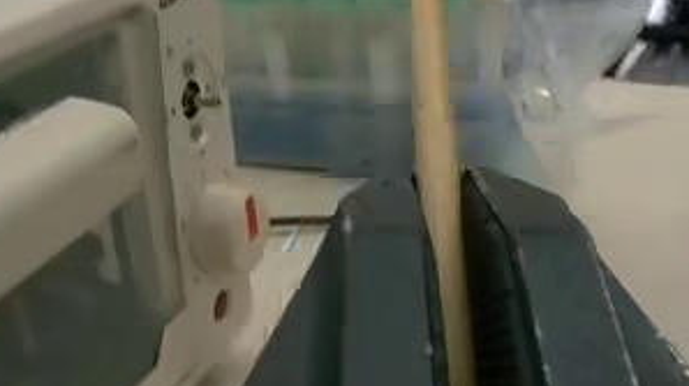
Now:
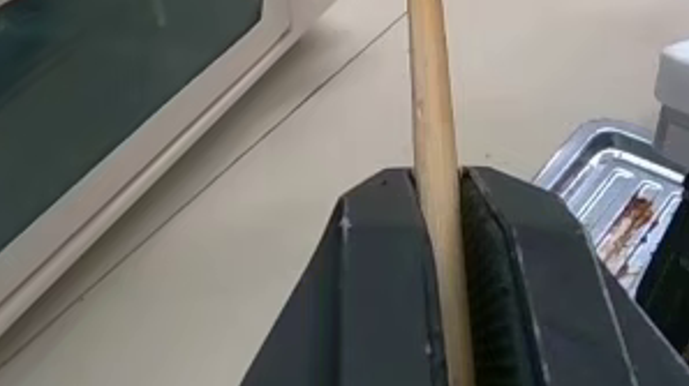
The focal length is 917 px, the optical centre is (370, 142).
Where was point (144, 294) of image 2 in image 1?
out of view
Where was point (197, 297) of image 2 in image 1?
out of view
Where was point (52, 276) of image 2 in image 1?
out of view
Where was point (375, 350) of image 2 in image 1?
on the gripper
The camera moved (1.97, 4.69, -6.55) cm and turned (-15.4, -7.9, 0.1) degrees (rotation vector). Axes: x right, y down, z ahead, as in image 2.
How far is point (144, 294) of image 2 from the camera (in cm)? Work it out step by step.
Match in image 1: out of view, so can't triangulate
Depth by eye ≈ 36.2 cm
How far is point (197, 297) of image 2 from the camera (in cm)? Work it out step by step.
Match in image 1: out of view, so can't triangulate
Depth by eye ≈ 35.7 cm
